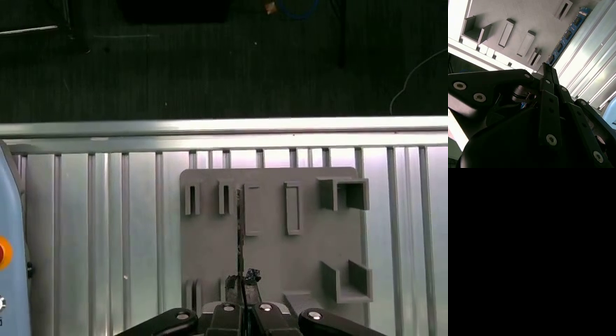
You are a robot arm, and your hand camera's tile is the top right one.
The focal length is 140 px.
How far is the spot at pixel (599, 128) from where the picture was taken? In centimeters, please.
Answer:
Around 11 cm.
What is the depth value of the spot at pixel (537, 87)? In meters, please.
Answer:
Around 0.12 m.
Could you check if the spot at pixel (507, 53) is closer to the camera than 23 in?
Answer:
Yes.
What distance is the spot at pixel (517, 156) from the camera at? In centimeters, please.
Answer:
Around 6 cm.
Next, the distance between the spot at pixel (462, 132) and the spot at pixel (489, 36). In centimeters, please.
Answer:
Around 26 cm.
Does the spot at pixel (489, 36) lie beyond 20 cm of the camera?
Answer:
Yes.
